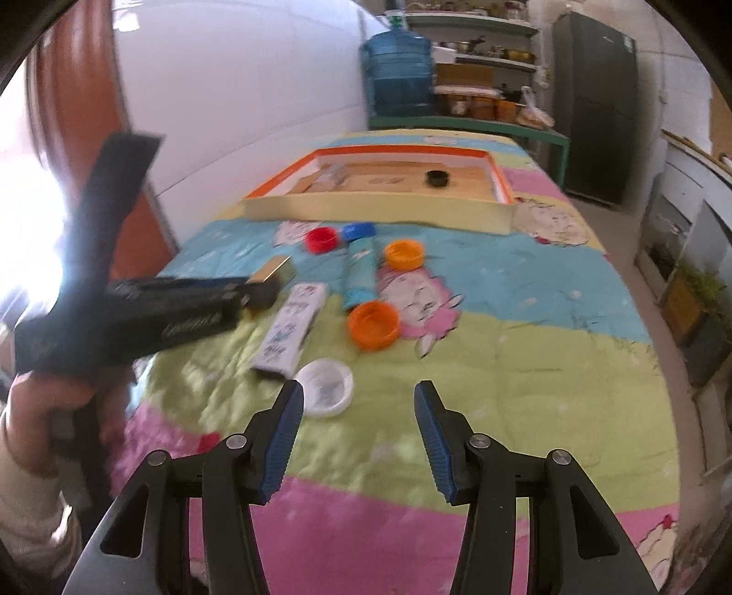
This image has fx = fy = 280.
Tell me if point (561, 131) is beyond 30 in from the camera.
yes
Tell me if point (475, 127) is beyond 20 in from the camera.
yes
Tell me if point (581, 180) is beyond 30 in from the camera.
yes
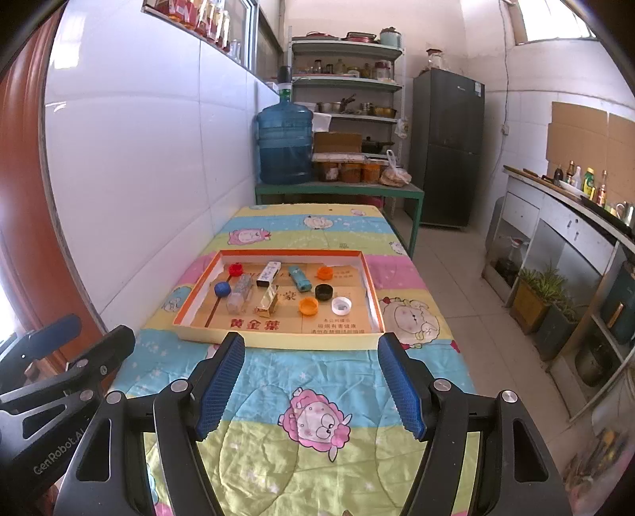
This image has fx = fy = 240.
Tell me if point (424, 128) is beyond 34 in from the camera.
yes
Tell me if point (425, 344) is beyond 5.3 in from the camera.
yes
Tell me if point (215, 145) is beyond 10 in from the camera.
yes
